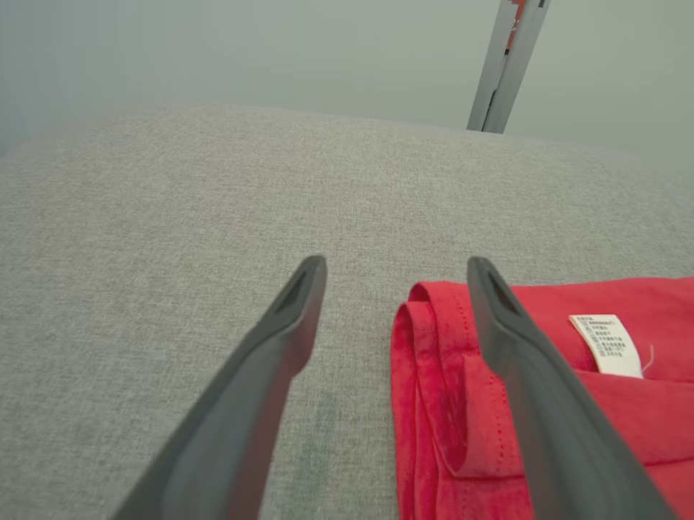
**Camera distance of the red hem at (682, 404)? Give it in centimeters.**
~13.7 cm.

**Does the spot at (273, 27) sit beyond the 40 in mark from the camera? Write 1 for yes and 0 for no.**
0

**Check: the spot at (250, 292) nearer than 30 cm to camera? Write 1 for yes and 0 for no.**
1

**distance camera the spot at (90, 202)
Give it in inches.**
~9.5 in.

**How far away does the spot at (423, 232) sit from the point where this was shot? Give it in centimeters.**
~22.6 cm.

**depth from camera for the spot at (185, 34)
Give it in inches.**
~22.9 in.

